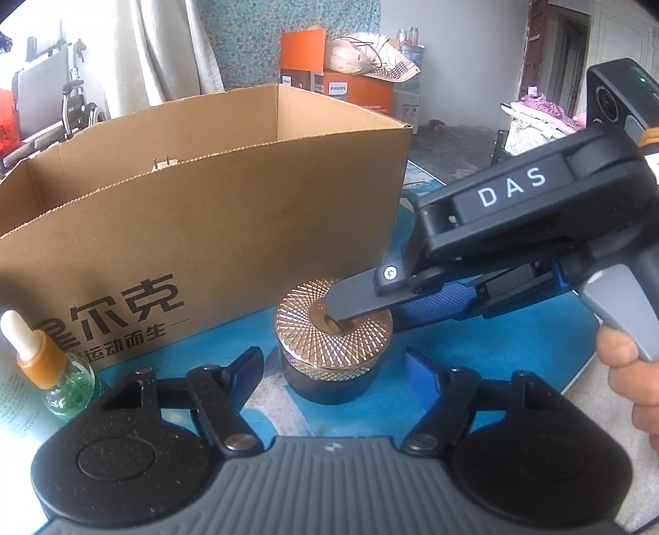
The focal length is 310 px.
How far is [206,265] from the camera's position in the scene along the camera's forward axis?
0.531ft

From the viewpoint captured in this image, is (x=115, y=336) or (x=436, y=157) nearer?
(x=115, y=336)

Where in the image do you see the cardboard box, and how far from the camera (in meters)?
[198, 214], 0.140 meters

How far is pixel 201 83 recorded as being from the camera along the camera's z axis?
41.84 inches

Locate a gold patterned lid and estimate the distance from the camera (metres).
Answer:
(330, 346), 0.132 metres

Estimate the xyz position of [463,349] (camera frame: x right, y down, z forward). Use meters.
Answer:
(0.091, 0.047, 0.193)

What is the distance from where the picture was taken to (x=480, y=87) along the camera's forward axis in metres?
2.415

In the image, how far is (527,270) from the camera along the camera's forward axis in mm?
140

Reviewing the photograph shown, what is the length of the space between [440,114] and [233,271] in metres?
2.926

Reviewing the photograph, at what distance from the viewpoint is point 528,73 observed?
2386 mm

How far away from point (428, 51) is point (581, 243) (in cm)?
273.4

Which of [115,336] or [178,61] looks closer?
[115,336]

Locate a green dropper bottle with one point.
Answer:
(58, 375)

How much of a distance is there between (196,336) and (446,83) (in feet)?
9.679

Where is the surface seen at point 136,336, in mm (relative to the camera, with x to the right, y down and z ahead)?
(-120, 35, 163)

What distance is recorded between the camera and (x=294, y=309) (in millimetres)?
143

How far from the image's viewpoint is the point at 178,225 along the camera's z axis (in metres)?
0.137

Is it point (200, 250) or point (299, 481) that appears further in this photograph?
point (200, 250)

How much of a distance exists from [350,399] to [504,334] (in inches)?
5.11

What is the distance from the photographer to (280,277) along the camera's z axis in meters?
0.201
